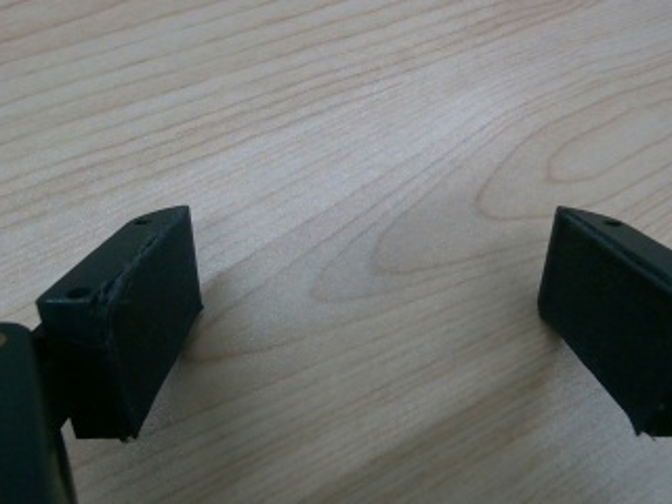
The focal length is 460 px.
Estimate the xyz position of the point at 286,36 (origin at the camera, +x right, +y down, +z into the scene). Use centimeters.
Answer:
(-1.4, -6.3, 13.3)

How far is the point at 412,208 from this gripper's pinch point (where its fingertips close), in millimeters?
14

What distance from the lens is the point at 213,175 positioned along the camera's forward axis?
0.375 ft

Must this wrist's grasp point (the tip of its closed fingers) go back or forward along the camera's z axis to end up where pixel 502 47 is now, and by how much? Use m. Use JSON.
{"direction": "forward", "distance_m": 0.024}

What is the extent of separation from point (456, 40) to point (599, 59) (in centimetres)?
4.2

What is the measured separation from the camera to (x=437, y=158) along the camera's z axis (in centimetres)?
11.5

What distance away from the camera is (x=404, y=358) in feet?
0.31

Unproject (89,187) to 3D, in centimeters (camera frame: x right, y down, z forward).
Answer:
(-6.1, -1.6, 11.3)

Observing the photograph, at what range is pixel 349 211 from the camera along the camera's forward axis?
0.359ft

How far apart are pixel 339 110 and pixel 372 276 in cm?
4.8

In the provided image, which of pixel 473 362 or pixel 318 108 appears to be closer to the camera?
pixel 473 362

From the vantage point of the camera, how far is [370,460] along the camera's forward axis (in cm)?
8.8

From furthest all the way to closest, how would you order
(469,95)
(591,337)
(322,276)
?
1. (469,95)
2. (322,276)
3. (591,337)

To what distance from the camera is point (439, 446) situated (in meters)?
0.09

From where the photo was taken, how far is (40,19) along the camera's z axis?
13.7 cm

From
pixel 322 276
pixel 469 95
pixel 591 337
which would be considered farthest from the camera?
pixel 469 95

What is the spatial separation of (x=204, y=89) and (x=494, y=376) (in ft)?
0.34

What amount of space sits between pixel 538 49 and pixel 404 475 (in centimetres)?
12.1

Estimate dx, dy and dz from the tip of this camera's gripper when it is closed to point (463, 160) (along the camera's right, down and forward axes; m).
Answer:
(0.026, -0.019, 0.008)

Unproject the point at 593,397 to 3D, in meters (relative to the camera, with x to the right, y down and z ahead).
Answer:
(0.053, 0.030, 0.093)

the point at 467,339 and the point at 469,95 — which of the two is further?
the point at 469,95

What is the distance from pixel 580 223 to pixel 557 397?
3.7 cm

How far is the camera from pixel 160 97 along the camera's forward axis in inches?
4.91

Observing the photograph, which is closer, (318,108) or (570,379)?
(570,379)

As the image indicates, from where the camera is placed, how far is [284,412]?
0.301 ft

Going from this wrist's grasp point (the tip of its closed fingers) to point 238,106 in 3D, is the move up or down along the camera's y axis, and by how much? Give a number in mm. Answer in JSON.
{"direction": "up", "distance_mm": 35}

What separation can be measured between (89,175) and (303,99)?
2.29 inches
